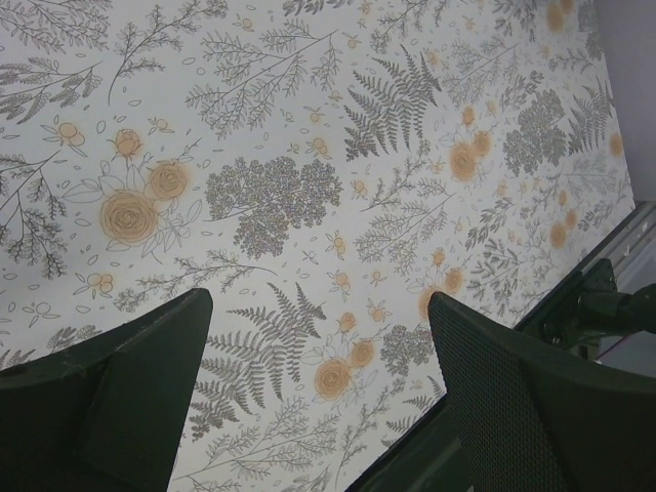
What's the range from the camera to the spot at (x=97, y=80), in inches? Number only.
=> 11.3
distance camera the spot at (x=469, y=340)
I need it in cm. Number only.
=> 10.6
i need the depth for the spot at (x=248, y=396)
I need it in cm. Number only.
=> 35.5
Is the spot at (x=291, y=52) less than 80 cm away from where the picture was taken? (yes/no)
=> yes
